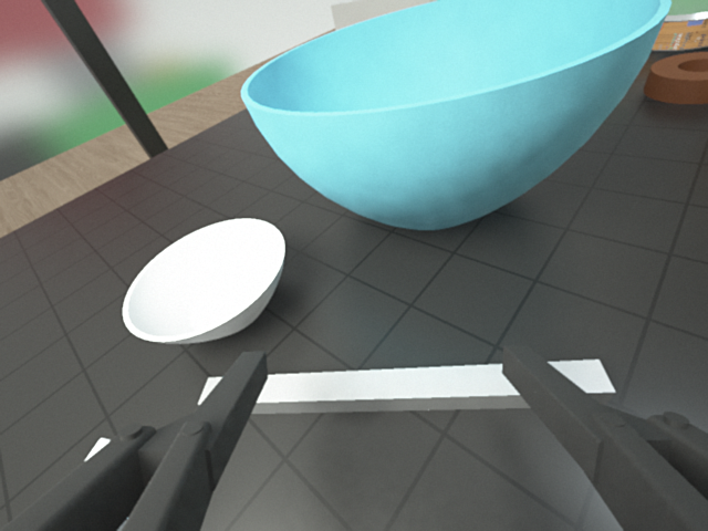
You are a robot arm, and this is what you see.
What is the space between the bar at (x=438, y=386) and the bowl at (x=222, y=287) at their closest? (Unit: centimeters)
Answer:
2.0 centimetres.
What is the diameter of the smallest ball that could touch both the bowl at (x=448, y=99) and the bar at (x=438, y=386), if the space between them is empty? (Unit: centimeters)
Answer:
7.7 centimetres.
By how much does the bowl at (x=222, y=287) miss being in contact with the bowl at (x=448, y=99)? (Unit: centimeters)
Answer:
3.6 centimetres.
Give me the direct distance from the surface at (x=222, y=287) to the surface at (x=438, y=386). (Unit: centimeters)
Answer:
16.4 centimetres.
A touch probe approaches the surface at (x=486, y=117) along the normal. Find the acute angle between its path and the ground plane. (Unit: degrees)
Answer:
5 degrees.
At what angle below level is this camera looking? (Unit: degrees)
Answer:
43 degrees.
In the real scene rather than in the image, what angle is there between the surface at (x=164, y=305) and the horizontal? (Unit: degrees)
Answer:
53 degrees.
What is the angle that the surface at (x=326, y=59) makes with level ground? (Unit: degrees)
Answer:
81 degrees.
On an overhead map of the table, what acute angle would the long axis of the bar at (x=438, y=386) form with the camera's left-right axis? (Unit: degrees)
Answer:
4 degrees.
